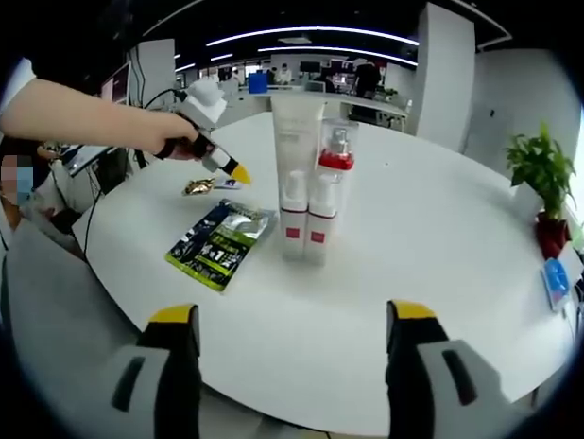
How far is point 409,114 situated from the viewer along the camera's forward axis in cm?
217.7

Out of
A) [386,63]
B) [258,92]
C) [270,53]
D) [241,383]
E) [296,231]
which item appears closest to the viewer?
[241,383]

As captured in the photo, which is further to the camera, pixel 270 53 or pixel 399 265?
pixel 270 53

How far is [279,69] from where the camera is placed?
4.207 meters

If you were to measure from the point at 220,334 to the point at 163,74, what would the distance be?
468.7 cm

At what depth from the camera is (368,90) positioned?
2.845 meters

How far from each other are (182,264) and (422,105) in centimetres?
271.0

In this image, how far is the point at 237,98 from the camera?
236.9 centimetres

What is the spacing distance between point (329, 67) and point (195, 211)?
4863 millimetres

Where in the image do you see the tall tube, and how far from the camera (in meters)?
(296, 171), 0.193 meters

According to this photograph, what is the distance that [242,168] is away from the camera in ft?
1.085

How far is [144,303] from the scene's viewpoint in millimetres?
183

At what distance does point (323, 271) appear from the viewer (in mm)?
240

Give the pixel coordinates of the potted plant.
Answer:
(539, 175)

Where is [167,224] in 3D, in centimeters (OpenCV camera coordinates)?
(-21.8, 0.9, 30.0)

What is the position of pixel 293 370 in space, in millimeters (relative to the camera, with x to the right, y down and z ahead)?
(1, 141, 147)

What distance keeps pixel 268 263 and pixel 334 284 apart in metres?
0.085

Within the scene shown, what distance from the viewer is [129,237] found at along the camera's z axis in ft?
0.886

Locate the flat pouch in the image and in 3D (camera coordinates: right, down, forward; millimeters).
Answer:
(218,242), at (-105, 33, 269)

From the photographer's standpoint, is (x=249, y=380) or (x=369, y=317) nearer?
(x=249, y=380)

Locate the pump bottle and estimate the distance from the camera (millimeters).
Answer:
[326, 195], 188 millimeters
